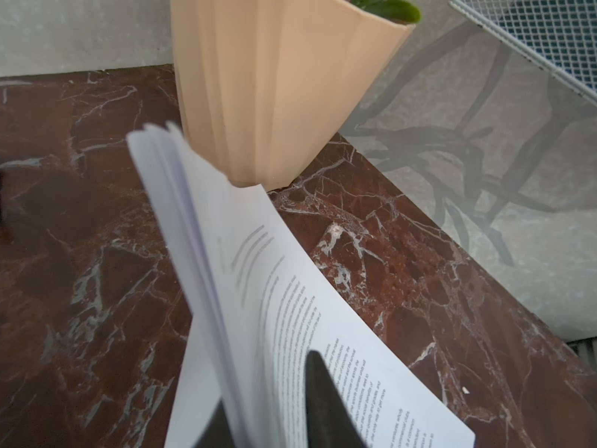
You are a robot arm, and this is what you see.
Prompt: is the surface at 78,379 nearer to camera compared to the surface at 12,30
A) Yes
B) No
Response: A

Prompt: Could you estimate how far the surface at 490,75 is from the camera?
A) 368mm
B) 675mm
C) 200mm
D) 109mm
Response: A

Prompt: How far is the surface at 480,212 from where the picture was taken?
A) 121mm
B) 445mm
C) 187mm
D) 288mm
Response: B

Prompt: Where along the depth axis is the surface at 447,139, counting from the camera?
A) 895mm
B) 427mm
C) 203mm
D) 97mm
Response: B

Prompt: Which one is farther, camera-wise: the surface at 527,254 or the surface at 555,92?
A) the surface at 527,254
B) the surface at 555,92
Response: A

